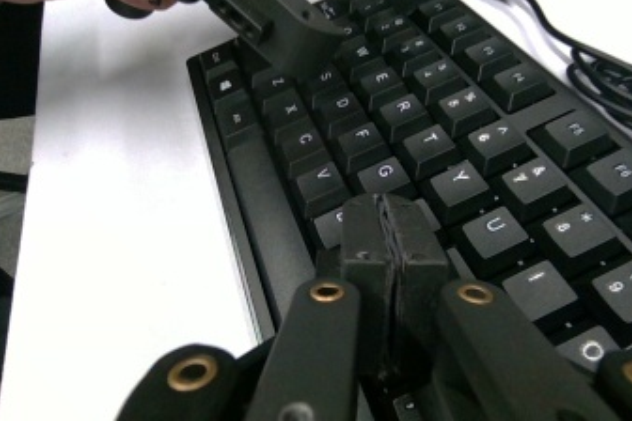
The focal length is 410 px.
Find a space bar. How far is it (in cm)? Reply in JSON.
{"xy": [284, 265], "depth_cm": 12.6}
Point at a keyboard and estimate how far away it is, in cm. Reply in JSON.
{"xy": [435, 121], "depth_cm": 14.8}
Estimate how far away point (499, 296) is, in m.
0.07
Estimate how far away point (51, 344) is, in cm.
14.4
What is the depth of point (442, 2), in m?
0.18
